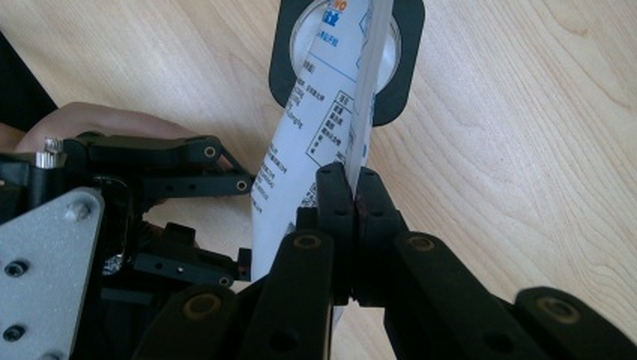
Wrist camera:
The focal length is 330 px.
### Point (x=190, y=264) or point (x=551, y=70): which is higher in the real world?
Point (x=190, y=264)

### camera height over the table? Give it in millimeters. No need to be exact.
254 millimeters

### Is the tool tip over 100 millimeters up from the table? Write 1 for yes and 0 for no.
1

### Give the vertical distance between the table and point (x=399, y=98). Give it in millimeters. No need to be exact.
81 millimeters

